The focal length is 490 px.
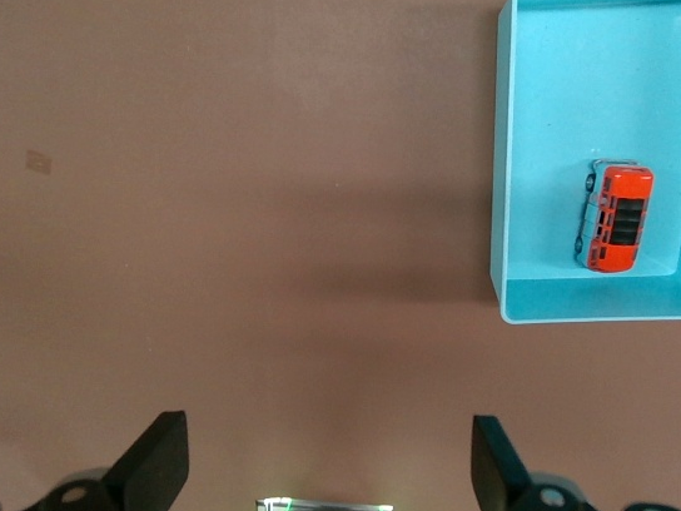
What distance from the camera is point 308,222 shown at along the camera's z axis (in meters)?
0.58

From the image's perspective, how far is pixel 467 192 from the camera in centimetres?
55.0

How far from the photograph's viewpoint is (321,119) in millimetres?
541

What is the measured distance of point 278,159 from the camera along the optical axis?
0.56 meters

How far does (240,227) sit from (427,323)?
0.26 metres

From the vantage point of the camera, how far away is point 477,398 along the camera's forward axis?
0.63 metres

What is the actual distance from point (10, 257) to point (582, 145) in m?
0.70

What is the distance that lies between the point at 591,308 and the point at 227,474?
1.776 ft

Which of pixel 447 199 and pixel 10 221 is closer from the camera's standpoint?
pixel 447 199

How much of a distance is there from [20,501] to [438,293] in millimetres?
703

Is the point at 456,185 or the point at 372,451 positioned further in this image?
the point at 372,451

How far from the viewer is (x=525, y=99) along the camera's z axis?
0.51 metres

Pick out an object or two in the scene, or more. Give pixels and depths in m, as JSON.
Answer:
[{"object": "box", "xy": [612, 74], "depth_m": 0.496}, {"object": "bus", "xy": [620, 217], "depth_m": 0.478}]

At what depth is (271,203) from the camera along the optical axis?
0.58 metres

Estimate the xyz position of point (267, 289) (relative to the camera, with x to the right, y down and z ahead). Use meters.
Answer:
(-0.090, 0.043, 0.610)

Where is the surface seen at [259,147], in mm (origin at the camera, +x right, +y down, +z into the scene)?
(-92, -124, 557)

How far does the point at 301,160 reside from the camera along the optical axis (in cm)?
55.7

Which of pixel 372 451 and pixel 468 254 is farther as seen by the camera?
pixel 372 451
